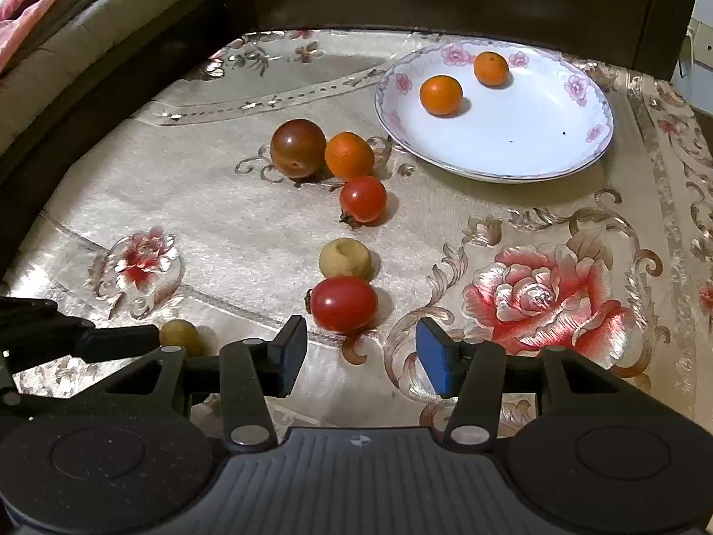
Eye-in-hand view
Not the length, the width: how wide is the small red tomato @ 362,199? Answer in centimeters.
Approx. 3.0 cm.

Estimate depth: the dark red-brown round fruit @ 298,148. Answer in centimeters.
Approx. 24.6 cm.

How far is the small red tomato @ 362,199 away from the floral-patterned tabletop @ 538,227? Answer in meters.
Approx. 0.111 m.

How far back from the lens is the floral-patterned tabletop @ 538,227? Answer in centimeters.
Approx. 21.6 cm.

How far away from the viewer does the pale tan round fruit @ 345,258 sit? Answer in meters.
Approx. 0.201 m.

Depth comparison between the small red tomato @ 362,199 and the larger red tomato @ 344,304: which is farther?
The small red tomato.

